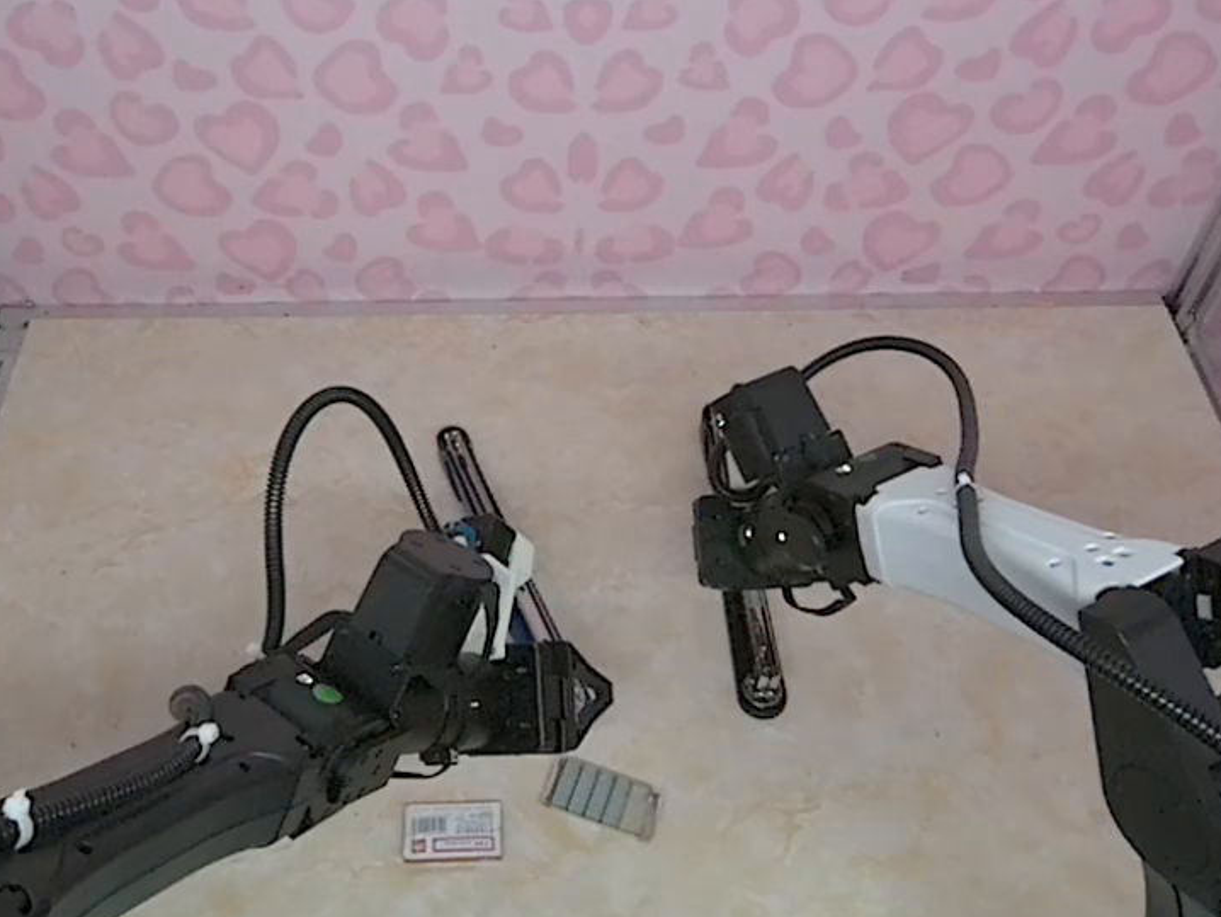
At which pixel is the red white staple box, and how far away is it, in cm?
(432, 831), 88.8 cm
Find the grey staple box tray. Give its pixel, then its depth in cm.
(602, 795), 91.8 cm
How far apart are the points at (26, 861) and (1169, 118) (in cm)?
107.4
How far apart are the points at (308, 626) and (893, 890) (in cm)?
47.0
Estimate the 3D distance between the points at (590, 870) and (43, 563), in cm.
50.8
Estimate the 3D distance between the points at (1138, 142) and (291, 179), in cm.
75.6
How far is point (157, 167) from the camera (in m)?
1.14
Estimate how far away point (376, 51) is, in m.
1.06
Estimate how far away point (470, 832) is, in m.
0.89
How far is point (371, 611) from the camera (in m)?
0.68
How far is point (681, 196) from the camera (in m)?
1.17
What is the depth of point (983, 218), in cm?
120.0
